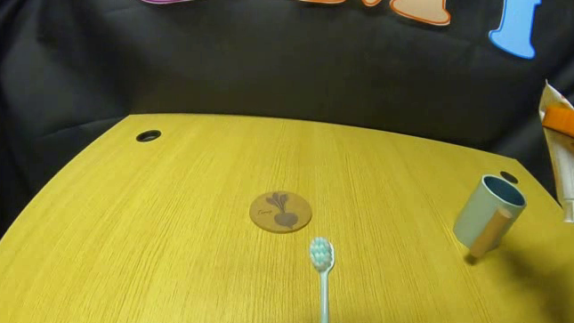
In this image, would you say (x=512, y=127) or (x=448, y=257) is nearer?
(x=448, y=257)

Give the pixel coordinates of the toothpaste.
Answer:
(564,162)

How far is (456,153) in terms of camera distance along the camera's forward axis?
610mm

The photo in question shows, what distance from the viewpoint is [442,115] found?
624 mm

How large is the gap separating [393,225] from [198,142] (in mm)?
393

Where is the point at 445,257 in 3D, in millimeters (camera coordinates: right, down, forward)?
(197, 129, 295)

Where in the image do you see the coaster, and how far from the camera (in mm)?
[280, 212], 371 mm

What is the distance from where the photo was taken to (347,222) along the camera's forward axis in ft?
1.163

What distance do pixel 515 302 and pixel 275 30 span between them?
66.6 centimetres

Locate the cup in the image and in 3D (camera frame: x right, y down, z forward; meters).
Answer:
[489,205], at (0.246, 0.049, 0.282)

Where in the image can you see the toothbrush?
(321, 295)

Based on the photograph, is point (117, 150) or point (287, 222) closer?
point (287, 222)

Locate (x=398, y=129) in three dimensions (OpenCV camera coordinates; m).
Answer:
(0.265, -0.098, 0.656)

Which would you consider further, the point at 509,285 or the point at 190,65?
the point at 190,65

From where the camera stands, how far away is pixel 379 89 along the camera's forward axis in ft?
1.977

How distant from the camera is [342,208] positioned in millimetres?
384

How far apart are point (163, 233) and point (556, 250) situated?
63.8cm

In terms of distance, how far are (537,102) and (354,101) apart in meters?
0.563

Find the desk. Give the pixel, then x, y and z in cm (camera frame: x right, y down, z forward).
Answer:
(133, 295), at (-16.4, 14.0, 22.8)

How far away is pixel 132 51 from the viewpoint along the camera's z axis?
0.542 meters

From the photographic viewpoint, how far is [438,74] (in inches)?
22.39

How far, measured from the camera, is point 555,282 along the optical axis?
0.248 m
